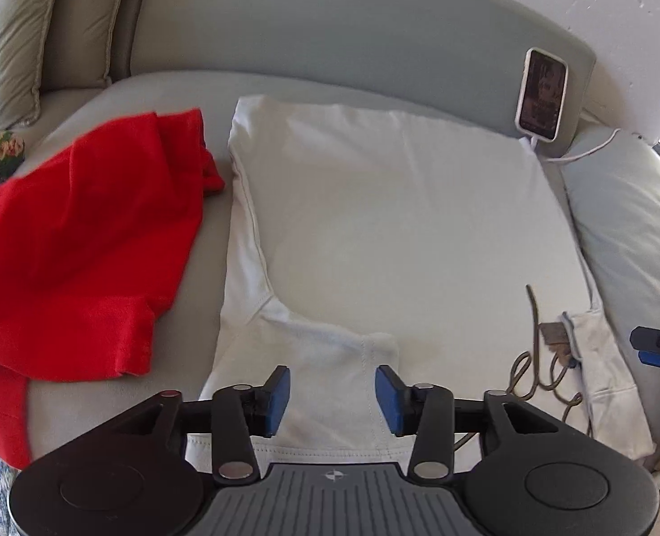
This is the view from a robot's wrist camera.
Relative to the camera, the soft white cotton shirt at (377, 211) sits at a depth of 30.4 cm.
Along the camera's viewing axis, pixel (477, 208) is 33.6 cm out.
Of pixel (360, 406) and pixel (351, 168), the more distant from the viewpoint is pixel (351, 168).
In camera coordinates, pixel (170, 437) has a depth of 6.6 cm.
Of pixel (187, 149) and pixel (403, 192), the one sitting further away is pixel (403, 192).
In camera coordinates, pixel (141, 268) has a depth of 22.2 cm.
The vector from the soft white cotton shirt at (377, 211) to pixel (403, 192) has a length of 4.7 cm.
